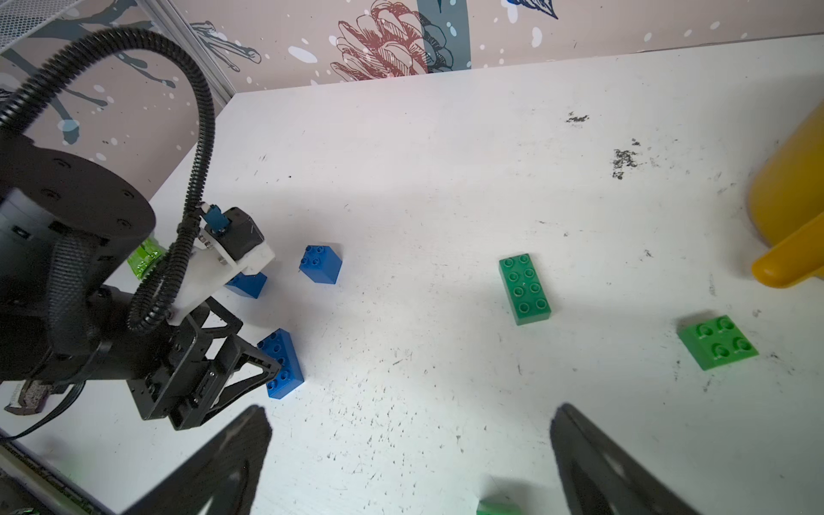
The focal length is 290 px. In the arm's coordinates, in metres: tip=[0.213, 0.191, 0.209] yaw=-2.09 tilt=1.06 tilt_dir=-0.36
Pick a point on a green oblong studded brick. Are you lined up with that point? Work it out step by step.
Green oblong studded brick: pixel (525, 290)
Going straight down, the gripper lands at: (472, 444)
Offset right in the image ~ 0.067 m
Offset up in the image ~ 0.122 m
Image right, in the arm's axes = (cos(yaw), sin(yaw)) = (cos(-2.09), sin(-2.09)) = (-0.496, -0.868)
Image up, in the arm's axes = (-sin(yaw), cos(yaw)) = (0.868, -0.496)
Move = offset right * image right + offset up * image up = 0.067 * (-0.496, -0.868) + 0.122 * (0.868, -0.496) = (0.073, -0.119) m
New position = tip + move = (0.213, 0.191) + (0.073, -0.119) = (0.286, 0.072) m
Length of the move = sqrt(0.073**2 + (-0.119)**2) = 0.140 m
Lined up (within 0.02 m)? 0.140 >= 0.02, so no
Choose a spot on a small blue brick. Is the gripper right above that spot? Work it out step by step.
Small blue brick: pixel (322, 263)
Going straight down, the gripper lands at: (472, 444)
Offset right in the image ~ -0.156 m
Offset up in the image ~ 0.171 m
Image right, in the arm's axes = (cos(yaw), sin(yaw)) = (cos(-2.09), sin(-2.09)) = (-0.496, -0.868)
Image up, in the arm's axes = (-sin(yaw), cos(yaw)) = (0.868, -0.496)
Move = offset right * image right + offset up * image up = -0.156 * (-0.496, -0.868) + 0.171 * (0.868, -0.496) = (0.226, 0.051) m
New position = tip + move = (0.213, 0.191) + (0.226, 0.051) = (0.439, 0.242) m
Length of the move = sqrt(0.226**2 + 0.051**2) = 0.232 m
Lined up (within 0.02 m)? 0.232 >= 0.02, so no
